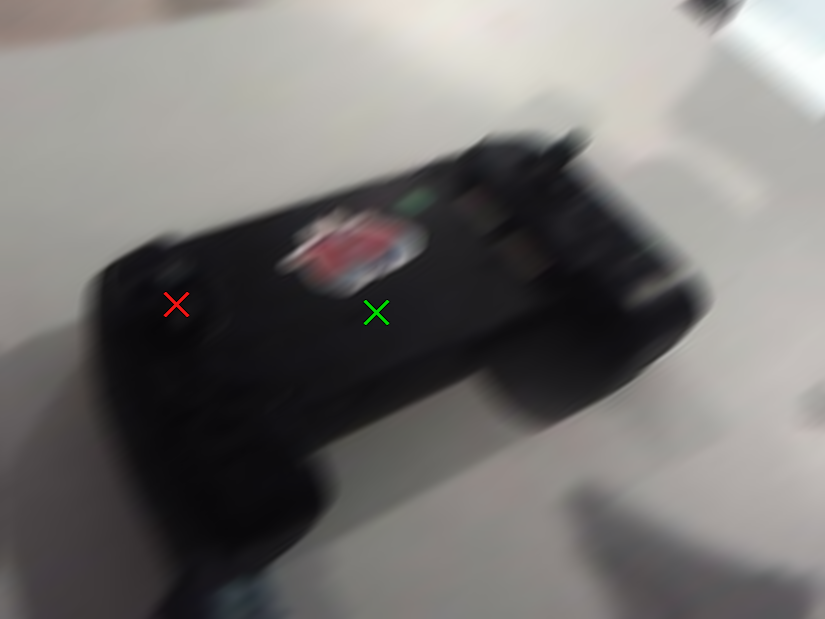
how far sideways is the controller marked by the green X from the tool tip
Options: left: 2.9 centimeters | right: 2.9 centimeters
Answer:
right: 2.9 centimeters
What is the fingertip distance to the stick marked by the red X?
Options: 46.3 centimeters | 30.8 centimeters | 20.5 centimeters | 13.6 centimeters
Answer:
20.5 centimeters
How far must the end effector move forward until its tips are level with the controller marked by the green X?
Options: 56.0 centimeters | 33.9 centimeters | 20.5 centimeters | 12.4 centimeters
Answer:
20.5 centimeters
